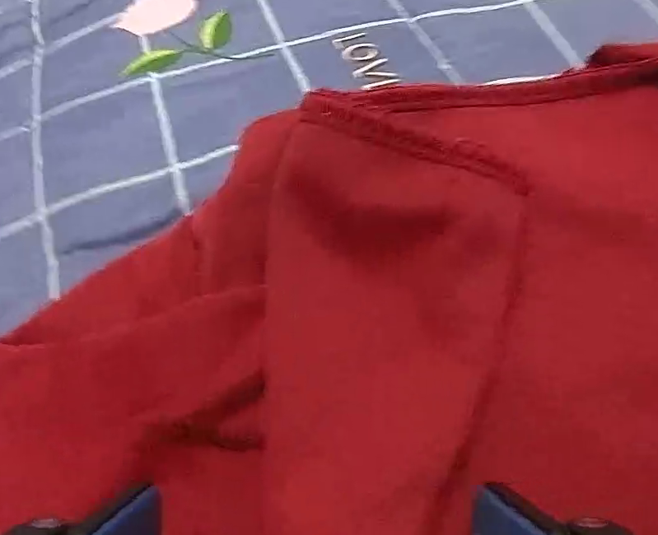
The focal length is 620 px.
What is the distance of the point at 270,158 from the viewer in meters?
0.211

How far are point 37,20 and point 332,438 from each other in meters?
0.331

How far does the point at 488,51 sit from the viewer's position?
287 millimetres

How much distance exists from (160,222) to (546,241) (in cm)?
15.6

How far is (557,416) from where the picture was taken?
16.5 cm

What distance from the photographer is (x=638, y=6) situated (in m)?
0.294

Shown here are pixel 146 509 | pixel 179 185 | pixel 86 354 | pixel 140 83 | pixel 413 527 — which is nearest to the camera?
pixel 146 509

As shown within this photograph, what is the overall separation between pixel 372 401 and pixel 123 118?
0.199 metres

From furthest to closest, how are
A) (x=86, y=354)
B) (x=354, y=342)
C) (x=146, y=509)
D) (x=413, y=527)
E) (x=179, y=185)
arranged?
(x=179, y=185)
(x=86, y=354)
(x=354, y=342)
(x=413, y=527)
(x=146, y=509)

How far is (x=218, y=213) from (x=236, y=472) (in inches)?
3.50

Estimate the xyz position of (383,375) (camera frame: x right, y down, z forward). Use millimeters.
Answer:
(16, 31, 174)

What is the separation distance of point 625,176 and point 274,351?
144mm

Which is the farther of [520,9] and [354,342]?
[520,9]

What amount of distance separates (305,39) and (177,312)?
177mm

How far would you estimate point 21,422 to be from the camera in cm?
19.7

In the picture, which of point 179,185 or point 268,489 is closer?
point 268,489

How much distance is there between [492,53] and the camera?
285 millimetres

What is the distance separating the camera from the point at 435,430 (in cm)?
16.4

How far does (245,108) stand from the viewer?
280 mm

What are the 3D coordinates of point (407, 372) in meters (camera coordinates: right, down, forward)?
(0.023, 0.030, 0.173)

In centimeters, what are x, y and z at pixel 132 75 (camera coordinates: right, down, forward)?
(-10.3, -10.4, 30.3)

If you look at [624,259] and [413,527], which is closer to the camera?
[413,527]

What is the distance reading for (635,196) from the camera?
0.670ft
